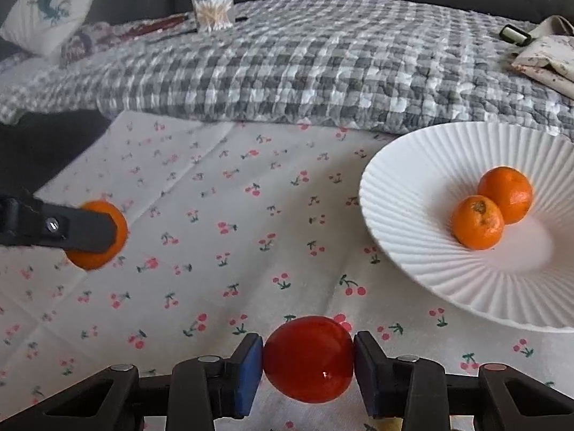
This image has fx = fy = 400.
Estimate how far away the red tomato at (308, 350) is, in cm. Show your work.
Real span ≈ 2.9 cm
Edges: (308, 316), (308, 402)
Span in the image = 402 - 316 = 86 px
Depth = focal length * real span / span in the image = 400 * 2.9 / 86 = 13.5 cm
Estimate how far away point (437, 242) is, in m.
0.248
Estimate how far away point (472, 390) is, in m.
0.084
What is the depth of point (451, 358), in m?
0.206
